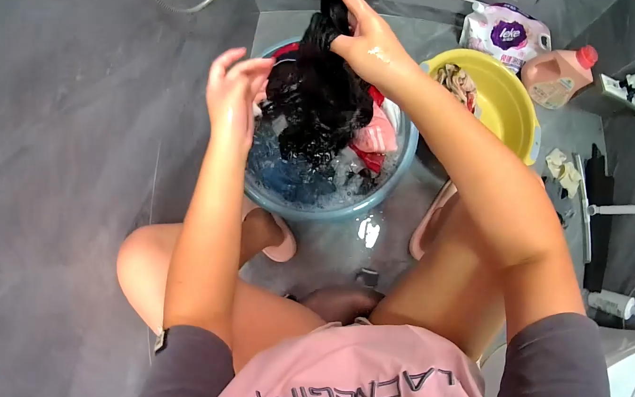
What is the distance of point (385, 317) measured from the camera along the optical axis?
17.28 inches

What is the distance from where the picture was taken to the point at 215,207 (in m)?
0.330

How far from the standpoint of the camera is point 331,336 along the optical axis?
0.332 metres

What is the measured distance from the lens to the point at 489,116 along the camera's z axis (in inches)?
29.14

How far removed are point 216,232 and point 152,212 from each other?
215mm

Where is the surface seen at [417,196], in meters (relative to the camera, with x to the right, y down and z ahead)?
(0.273, -0.006, 0.764)

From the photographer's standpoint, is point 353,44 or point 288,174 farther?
point 288,174

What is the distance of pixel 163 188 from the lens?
48.5 centimetres

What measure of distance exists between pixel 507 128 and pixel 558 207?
30.6 cm

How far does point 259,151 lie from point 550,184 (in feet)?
3.002

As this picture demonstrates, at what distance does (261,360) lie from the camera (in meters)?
0.276

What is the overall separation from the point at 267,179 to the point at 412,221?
1.309 feet

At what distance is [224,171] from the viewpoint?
33.4 centimetres

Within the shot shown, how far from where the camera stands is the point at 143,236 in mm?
354

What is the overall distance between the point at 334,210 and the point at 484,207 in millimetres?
414

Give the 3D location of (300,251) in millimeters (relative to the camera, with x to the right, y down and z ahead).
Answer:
(-45, 143, 783)

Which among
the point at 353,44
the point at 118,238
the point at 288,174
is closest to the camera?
the point at 353,44

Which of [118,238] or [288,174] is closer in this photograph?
[118,238]

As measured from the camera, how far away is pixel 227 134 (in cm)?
33.5

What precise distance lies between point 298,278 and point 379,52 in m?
0.631

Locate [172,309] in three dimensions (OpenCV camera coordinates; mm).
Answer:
(-170, 132, 296)

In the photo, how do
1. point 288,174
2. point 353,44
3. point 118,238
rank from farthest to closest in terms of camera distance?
point 288,174 → point 118,238 → point 353,44
